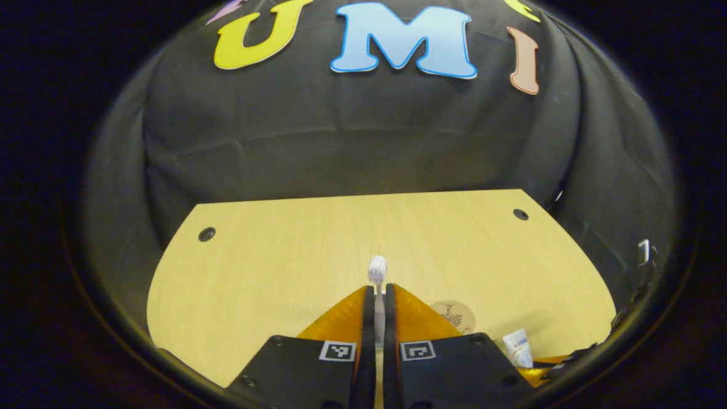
Operator: Depth to the spot at [242, 248], please.
[A] 22.6 cm
[B] 35.9 cm
[C] 57.1 cm
[D] 14.2 cm
Robot: B
Operator: Say the depth of the spot at [415, 219].
[A] 46.4 cm
[B] 23.2 cm
[C] 11.6 cm
Robot: A
Operator: Which has the larger depth value, the spot at [479, 198] or the spot at [354, 65]?
[A] the spot at [354, 65]
[B] the spot at [479, 198]
Robot: B
